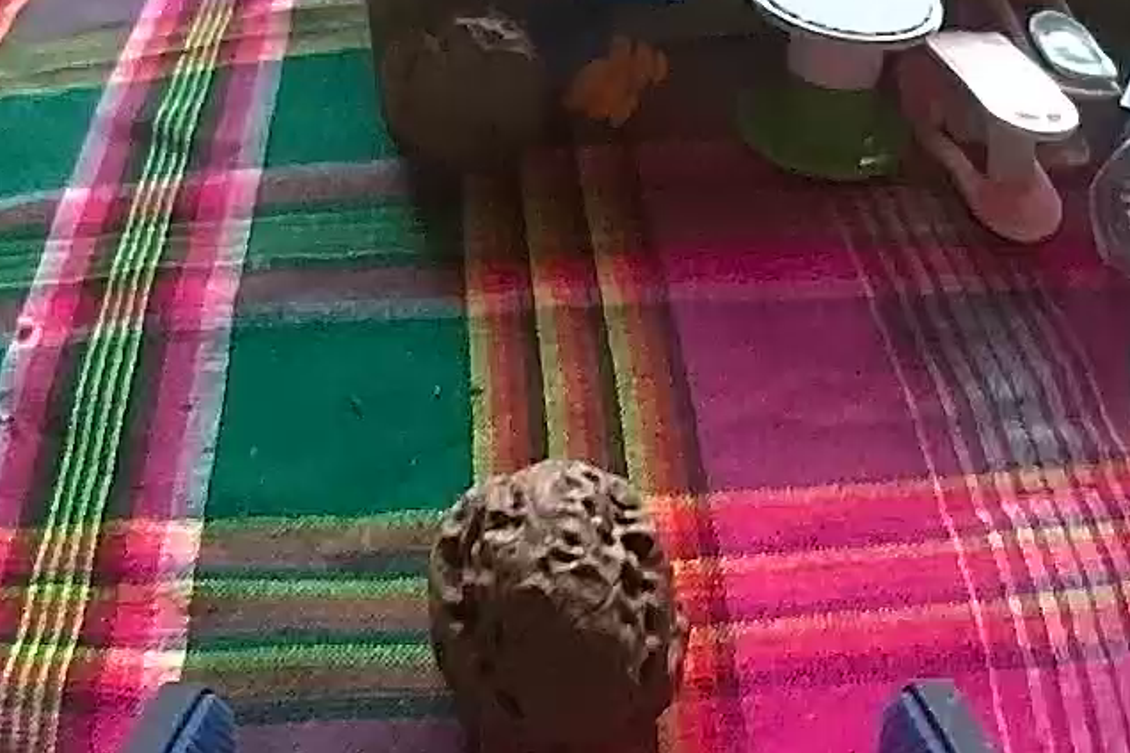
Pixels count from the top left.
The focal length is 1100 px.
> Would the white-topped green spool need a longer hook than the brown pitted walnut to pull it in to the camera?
Yes.
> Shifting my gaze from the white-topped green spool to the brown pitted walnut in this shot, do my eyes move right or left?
Left.
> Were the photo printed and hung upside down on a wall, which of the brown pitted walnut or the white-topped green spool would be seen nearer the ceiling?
The brown pitted walnut.
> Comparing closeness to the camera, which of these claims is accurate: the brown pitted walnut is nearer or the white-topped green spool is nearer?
The brown pitted walnut is nearer.
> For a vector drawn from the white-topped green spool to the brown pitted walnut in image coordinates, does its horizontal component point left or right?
Left.
